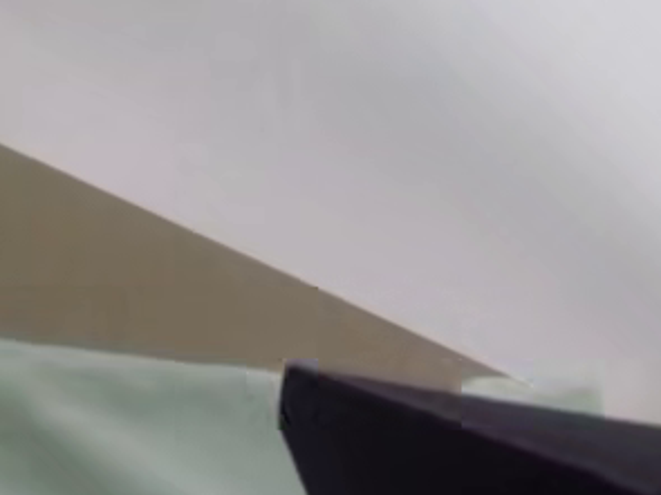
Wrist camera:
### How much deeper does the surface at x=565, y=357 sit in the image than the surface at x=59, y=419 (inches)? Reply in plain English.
The range offset of the surface at x=565, y=357 beyond the surface at x=59, y=419 is 23.8 in.

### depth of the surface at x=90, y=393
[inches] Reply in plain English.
The depth at the surface at x=90, y=393 is 12.5 in.

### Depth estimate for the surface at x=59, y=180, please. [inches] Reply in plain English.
The surface at x=59, y=180 lies at roughly 14.2 in from the camera.

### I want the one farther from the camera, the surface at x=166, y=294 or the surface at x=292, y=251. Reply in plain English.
Comparing the surface at x=292, y=251 and the surface at x=166, y=294, the more distant object is the surface at x=292, y=251.

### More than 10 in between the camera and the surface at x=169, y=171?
yes

